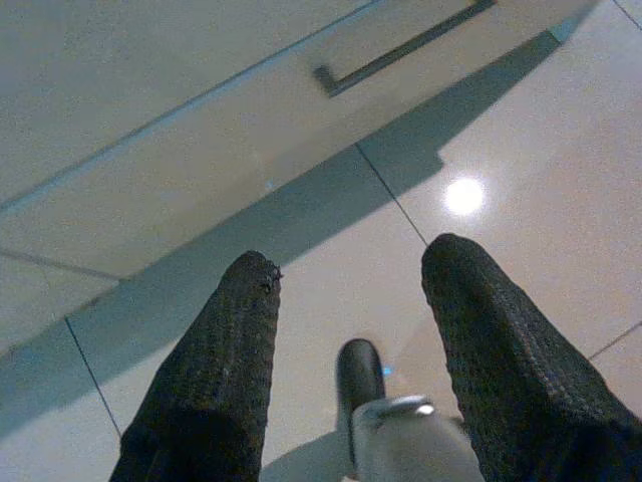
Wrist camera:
Which sits in front relative to the camera, the point at 346,340 or the point at 447,343?
the point at 447,343
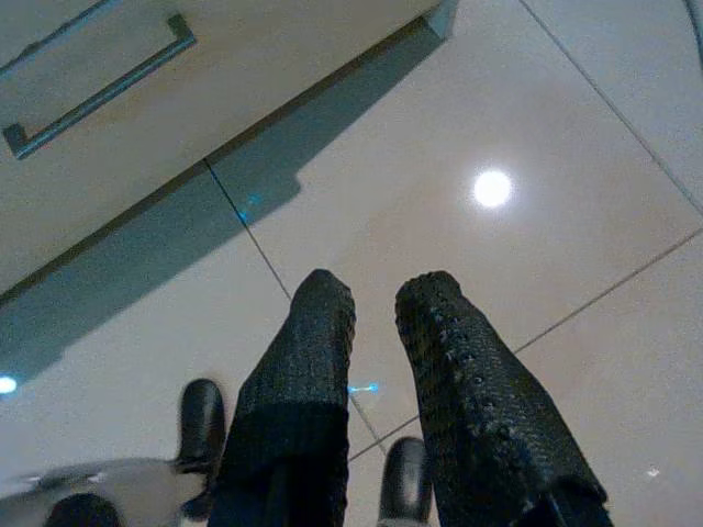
Which sits in front relative to the camera, the point at 171,66 or the point at 564,336?
the point at 171,66
